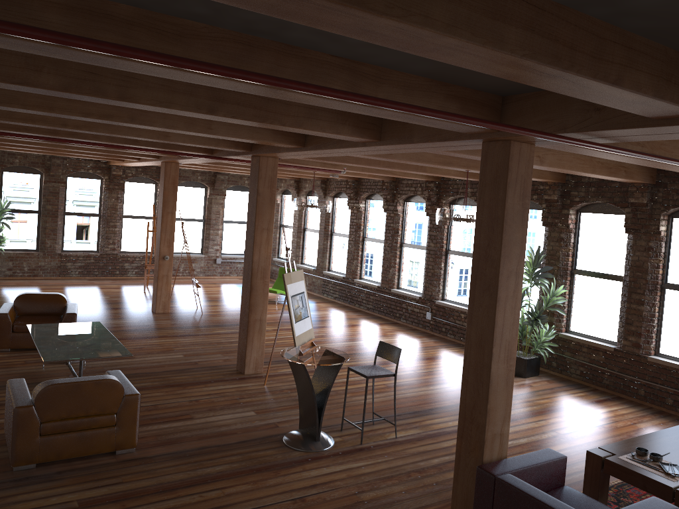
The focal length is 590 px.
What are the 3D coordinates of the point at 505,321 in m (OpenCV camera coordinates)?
(1.30, 0.73, 4.58)

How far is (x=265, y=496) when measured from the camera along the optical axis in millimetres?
4941

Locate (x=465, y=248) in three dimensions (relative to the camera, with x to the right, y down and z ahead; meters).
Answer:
(2.49, 0.41, 11.64)

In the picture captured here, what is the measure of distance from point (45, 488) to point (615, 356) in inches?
299

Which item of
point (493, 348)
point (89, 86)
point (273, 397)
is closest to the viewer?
point (89, 86)

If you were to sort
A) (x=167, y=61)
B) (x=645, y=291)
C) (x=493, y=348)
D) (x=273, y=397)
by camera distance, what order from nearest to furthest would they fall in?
(x=167, y=61), (x=493, y=348), (x=273, y=397), (x=645, y=291)

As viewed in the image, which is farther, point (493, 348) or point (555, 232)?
point (555, 232)

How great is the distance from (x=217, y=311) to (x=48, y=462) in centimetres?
735

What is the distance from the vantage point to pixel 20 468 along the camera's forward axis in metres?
5.05

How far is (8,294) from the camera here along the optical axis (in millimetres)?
12716

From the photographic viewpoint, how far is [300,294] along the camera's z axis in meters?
7.81

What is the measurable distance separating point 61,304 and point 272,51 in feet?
24.6

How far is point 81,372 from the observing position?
22.9 feet

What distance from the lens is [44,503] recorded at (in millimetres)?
4564

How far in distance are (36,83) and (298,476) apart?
153 inches

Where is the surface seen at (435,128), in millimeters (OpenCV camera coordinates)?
(819, -836, 4985)

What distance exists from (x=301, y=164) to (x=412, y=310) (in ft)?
14.3

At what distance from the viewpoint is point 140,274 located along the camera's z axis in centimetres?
1649

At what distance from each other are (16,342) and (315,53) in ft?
23.9

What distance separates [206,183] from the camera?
56.7 feet

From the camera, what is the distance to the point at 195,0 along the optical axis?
108 inches

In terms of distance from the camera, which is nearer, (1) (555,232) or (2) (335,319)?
(1) (555,232)

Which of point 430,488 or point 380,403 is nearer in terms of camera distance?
point 430,488
